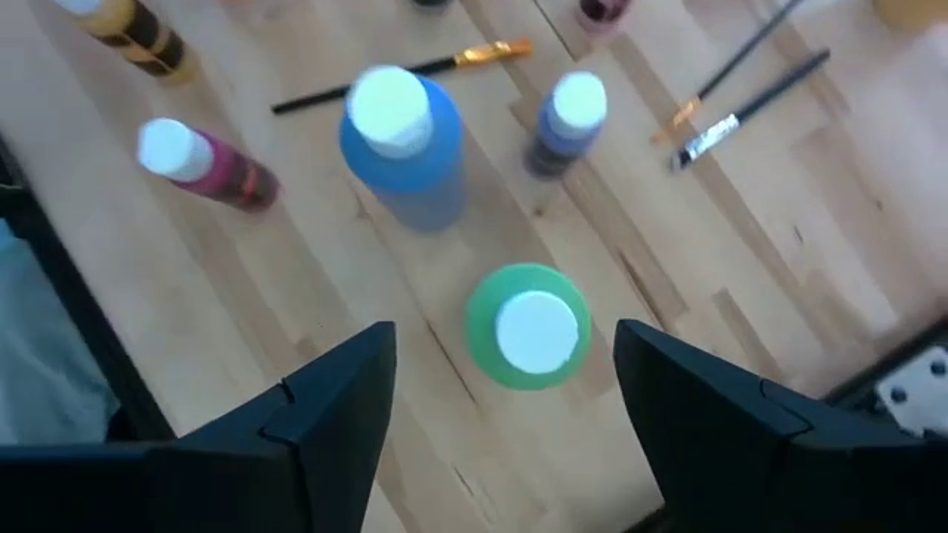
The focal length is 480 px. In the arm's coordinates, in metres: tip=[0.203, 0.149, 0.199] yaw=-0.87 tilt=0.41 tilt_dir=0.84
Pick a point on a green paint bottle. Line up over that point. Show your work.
Green paint bottle: pixel (528, 323)
Spot straight below the gripper: (512, 327)
Gap right in the image ≈ 0.006 m
Gap up in the image ≈ 0.002 m
Image right, in the arm's axes = (cos(yaw), sin(yaw)) = (cos(-0.87), sin(-0.87)) = (0.645, -0.764)
Image up, in the arm's axes = (-sin(yaw), cos(yaw)) = (0.764, 0.645)
Move = gap right × image right + gap up × image up = 0.006 × (0.645, -0.764) + 0.002 × (0.764, 0.645) = (0.005, -0.003) m
Goal = tip + move = (0.203, 0.149) + (0.005, -0.003) = (0.208, 0.146) m
Length of the move = √(0.005² + (-0.003)²) = 0.006 m
Lined up before the move (within 0.02 m)? 0.006 < 0.02, so yes
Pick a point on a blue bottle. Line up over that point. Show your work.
Blue bottle: pixel (400, 128)
Spot straight below the gripper: (512, 327)
Gap right in the image ≈ -0.038 m
Gap up in the image ≈ 0.067 m
Image right, in the arm's axes = (cos(yaw), sin(yaw)) = (cos(-0.87), sin(-0.87)) = (0.645, -0.764)
Image up, in the arm's axes = (-sin(yaw), cos(yaw)) = (0.764, 0.645)
Move = gap right × image right + gap up × image up = -0.038 × (0.645, -0.764) + 0.067 × (0.764, 0.645) = (0.027, 0.072) m
Goal = tip + move = (0.203, 0.149) + (0.027, 0.072) = (0.230, 0.221) m
Length of the move = √(0.027² + 0.072²) = 0.077 m
Lined up before the move (within 0.02 m)? 0.077 ≥ 0.02, so no
